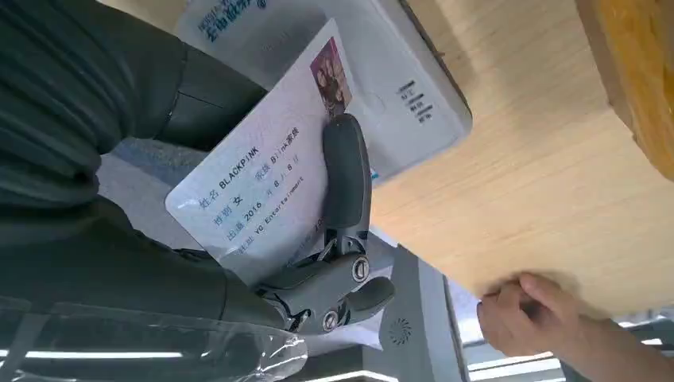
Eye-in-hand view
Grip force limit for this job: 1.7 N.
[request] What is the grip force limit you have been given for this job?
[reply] 1.7 N
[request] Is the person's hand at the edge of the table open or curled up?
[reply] The hand is curled up into a loose fist.
[request] Depth to the sensor at (398,87), please.
[reply] Roughly 15.0 cm from the viewpoint.
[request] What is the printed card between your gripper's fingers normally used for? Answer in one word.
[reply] Identification
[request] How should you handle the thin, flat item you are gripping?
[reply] Hold it gently but firmly so that it neither bends nor slips out.
